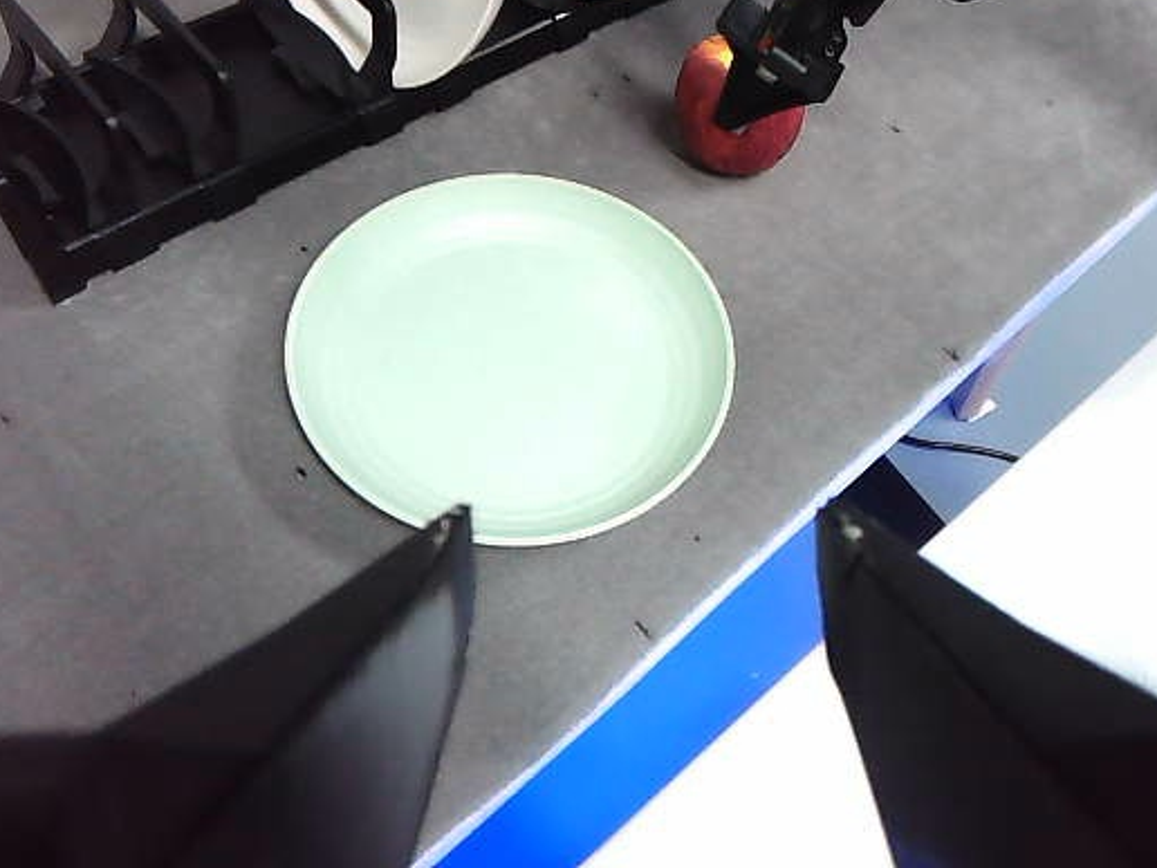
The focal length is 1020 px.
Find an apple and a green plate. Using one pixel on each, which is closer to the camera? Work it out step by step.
Apple: at (752, 149), depth ≈ 55.2 cm
Green plate: at (510, 351), depth ≈ 47.7 cm
Depths: 47.7 < 55.2
Closer: green plate
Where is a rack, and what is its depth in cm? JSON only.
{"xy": [160, 128], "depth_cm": 50.8}
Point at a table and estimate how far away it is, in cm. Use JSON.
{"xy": [95, 465], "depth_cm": 42.6}
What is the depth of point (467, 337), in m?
0.478
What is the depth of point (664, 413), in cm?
46.8
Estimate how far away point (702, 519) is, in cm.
45.0
